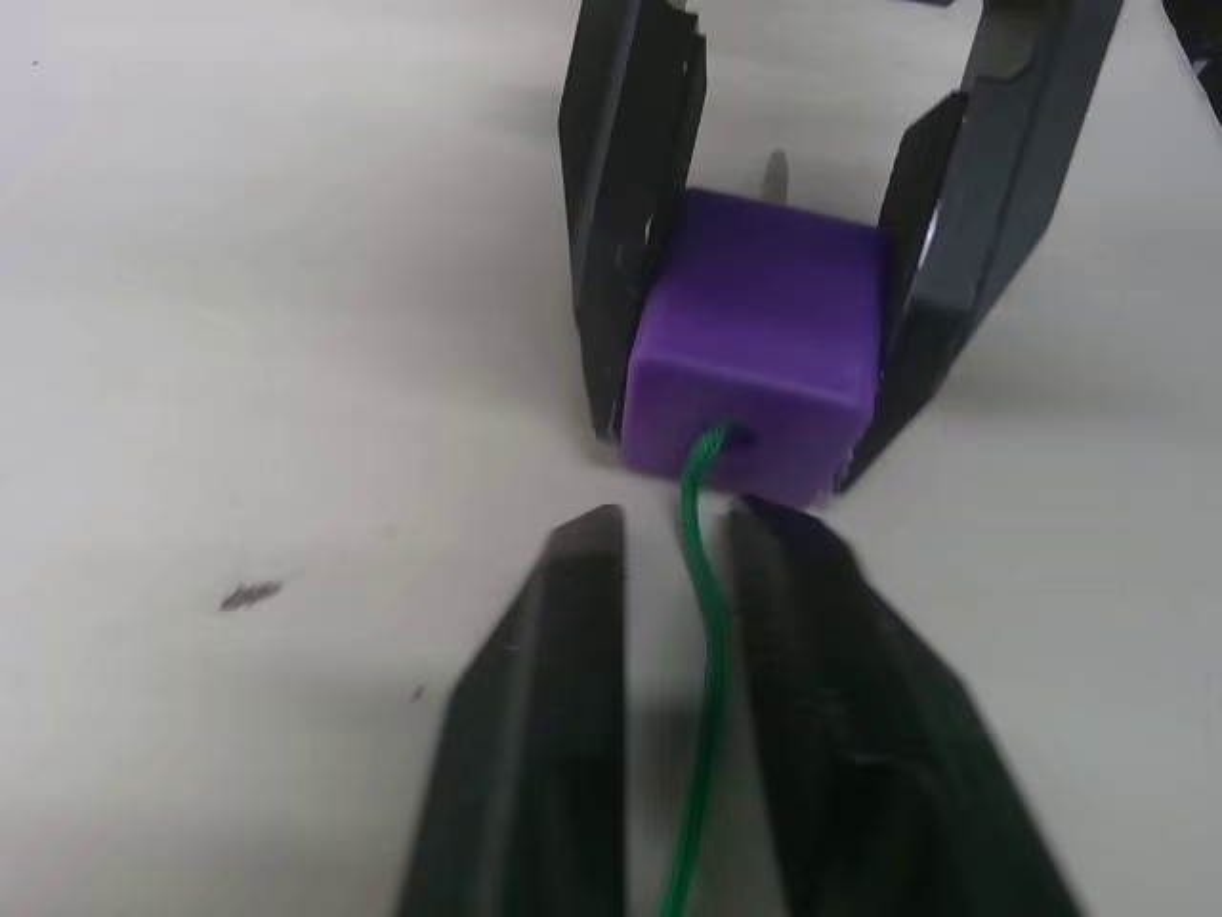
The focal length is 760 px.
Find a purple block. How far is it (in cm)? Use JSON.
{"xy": [760, 319], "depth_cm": 9.0}
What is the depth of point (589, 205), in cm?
9.1
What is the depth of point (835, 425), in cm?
8.8
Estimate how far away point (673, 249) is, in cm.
9.5
